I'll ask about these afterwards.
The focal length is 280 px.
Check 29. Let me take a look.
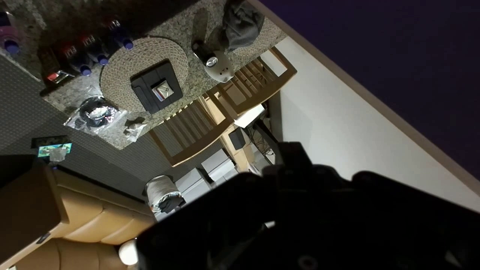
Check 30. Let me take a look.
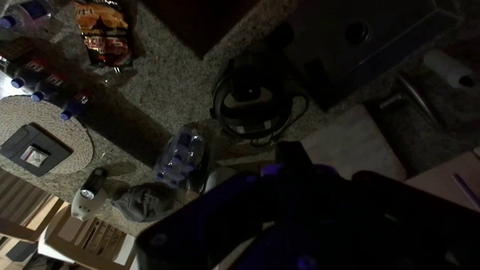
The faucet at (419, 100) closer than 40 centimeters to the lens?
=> No.
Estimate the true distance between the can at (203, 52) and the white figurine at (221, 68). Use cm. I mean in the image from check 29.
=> 10.1
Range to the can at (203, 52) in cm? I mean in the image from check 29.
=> 112.7
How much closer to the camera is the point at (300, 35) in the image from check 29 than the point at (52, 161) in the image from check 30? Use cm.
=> 87.8
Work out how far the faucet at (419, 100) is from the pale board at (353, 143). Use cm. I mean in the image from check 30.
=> 30.8
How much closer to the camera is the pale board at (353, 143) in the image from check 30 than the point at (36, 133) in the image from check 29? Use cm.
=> 115.8
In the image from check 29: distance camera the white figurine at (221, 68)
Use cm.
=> 117.8
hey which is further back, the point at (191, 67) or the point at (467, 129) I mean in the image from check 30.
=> point at (191, 67)
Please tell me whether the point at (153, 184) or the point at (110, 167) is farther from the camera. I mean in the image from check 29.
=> point at (153, 184)
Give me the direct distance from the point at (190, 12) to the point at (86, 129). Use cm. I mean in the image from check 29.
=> 62.2
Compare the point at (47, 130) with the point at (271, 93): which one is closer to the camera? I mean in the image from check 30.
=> point at (271, 93)
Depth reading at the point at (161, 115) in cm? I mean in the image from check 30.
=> 112.4
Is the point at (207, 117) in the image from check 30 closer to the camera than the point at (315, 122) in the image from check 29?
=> Yes.
